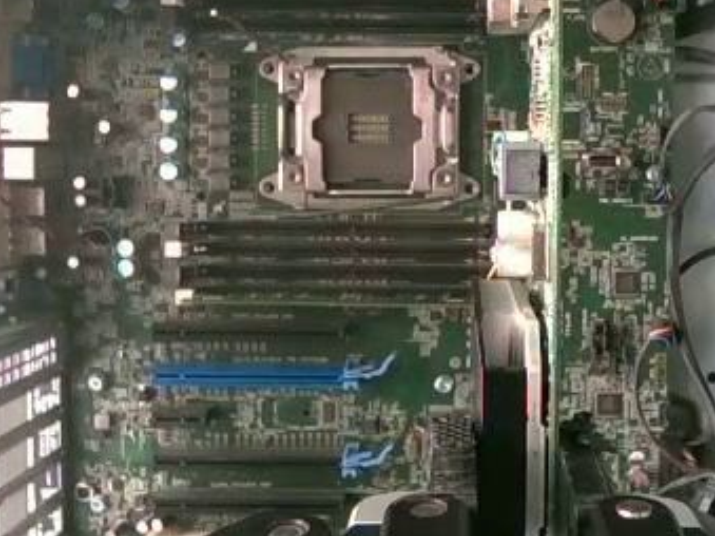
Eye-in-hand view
More than 50 cm between the camera and pixel (368, 157)? (Y/N)
N
Distance of pixel (418, 49) relative to pixel (368, 157), in centimetres? Number only.
5.5
Give the depth of pixel (659, 190) relative to the camera. In centimetres, please. Number only.
36.5
